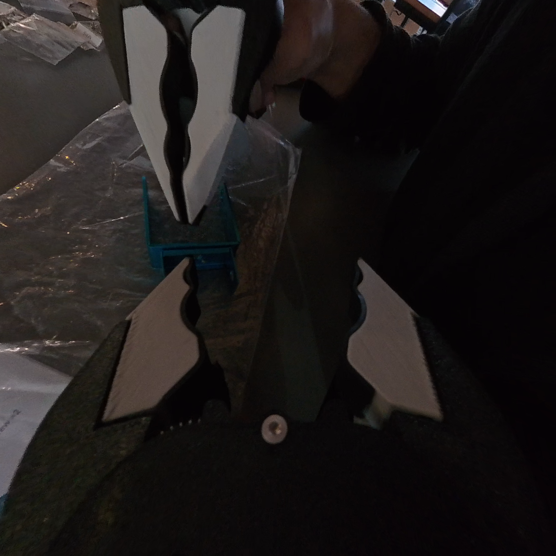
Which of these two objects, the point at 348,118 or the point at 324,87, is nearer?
the point at 324,87

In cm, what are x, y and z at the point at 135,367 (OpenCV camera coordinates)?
(-4.2, 2.6, 6.9)

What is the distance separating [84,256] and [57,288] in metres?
0.024

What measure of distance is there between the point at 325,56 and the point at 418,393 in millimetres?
246

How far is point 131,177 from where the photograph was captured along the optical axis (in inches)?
7.11

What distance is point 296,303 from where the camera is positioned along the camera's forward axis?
0.180 metres

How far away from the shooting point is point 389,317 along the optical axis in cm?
8.8

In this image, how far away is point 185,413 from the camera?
6.7 centimetres

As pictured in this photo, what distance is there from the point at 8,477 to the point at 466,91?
1.123 ft

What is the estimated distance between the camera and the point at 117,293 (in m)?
0.141

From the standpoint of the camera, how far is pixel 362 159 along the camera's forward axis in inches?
12.35

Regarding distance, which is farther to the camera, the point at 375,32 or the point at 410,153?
the point at 410,153

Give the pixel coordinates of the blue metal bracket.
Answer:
(192, 240)

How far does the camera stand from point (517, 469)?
0.049 m

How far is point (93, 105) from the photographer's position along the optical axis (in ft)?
0.657

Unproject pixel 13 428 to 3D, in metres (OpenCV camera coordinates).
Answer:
(-0.116, 0.066, 0.102)

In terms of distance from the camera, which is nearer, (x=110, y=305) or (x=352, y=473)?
(x=352, y=473)

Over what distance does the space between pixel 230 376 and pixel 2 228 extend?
6.24 inches
